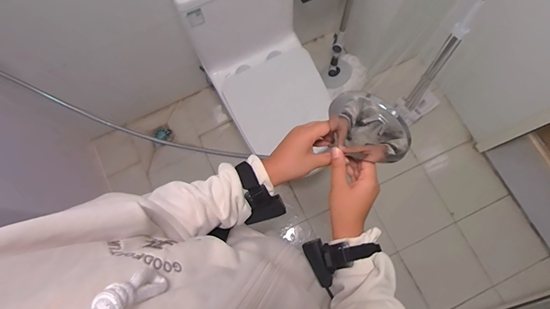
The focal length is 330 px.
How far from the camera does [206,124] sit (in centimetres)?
165.5

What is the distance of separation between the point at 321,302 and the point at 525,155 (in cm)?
147.8

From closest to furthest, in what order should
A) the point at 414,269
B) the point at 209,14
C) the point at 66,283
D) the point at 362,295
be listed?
1. the point at 66,283
2. the point at 362,295
3. the point at 209,14
4. the point at 414,269

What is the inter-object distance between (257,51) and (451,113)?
105.3 centimetres

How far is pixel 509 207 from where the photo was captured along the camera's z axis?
5.123 ft

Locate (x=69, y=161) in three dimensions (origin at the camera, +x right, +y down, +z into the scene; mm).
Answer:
(-877, 29, 1421)

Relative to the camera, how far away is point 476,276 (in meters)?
1.476

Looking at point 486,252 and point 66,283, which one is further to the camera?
point 486,252

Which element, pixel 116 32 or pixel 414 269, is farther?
pixel 414 269

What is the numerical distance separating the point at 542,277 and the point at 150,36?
191.0 cm

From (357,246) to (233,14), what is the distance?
877 millimetres

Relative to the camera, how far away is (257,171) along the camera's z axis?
19.72 inches

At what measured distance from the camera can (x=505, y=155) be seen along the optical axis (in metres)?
1.556

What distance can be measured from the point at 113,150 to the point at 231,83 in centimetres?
71.2

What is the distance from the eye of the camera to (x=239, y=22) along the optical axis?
3.670 ft

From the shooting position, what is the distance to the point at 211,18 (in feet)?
3.402

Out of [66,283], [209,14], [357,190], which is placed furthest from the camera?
[209,14]

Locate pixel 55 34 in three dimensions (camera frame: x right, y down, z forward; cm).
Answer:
(-66.3, -36.1, 100.4)

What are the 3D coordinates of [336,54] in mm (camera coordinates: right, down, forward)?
(283, -462, 1534)

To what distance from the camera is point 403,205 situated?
1.574m

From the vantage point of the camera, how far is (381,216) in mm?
1583

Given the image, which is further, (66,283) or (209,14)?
(209,14)

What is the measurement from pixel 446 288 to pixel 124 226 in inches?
60.59
